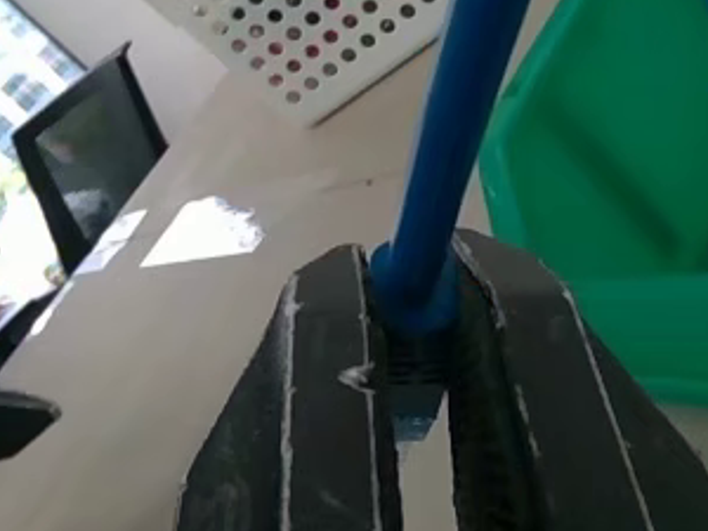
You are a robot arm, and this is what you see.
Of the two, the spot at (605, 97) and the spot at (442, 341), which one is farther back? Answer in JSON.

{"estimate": "spot at (605, 97)"}

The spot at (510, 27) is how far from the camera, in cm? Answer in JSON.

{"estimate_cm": 6.5}

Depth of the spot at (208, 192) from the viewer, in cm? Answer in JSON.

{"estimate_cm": 61.2}

